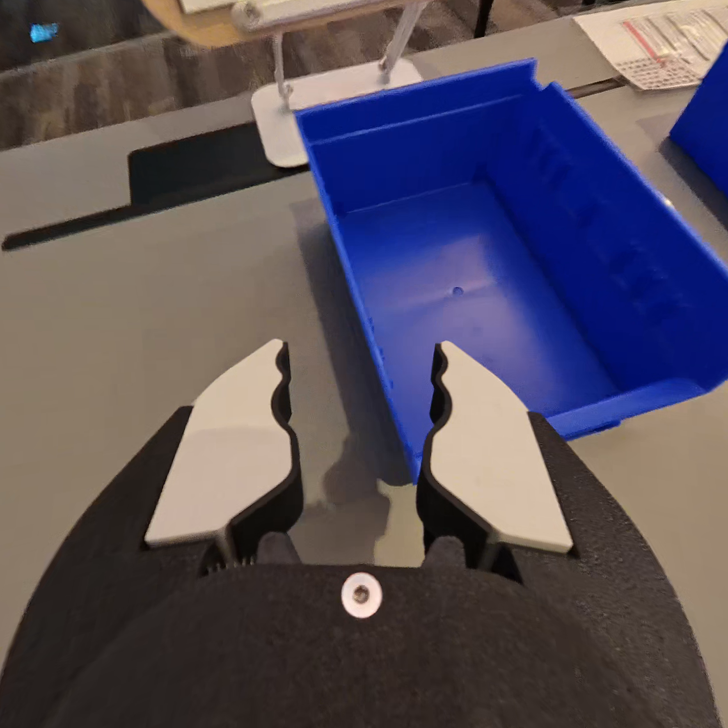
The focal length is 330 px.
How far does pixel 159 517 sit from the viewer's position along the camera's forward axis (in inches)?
2.49

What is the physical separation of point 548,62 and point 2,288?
2.330 ft

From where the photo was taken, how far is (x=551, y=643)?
45 mm

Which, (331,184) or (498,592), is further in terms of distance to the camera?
(331,184)

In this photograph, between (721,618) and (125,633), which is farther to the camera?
(721,618)

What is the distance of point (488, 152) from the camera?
34.3 cm

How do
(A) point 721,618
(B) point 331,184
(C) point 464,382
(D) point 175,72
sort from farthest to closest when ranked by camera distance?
(D) point 175,72, (B) point 331,184, (A) point 721,618, (C) point 464,382

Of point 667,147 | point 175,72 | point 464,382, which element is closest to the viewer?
point 464,382

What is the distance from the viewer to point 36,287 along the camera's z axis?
33.4cm

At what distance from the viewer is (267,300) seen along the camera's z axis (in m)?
0.318

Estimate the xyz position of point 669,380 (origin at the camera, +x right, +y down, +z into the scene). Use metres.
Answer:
(0.205, 0.010, 0.221)

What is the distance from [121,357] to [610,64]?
0.690 meters

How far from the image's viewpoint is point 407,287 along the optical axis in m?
0.316

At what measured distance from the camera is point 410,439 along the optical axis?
0.261m

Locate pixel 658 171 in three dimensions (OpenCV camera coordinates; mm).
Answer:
(325, -213, 363)

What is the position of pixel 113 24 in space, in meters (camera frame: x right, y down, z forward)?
(-1.544, -2.094, 2.031)

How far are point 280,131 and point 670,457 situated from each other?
1.698 ft

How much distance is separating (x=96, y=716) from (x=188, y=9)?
389 millimetres

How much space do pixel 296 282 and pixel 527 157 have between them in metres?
0.247

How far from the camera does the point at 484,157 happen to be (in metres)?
0.347

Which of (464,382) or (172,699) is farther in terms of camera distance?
(464,382)

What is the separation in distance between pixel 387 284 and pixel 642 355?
0.691ft

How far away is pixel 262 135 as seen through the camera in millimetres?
408
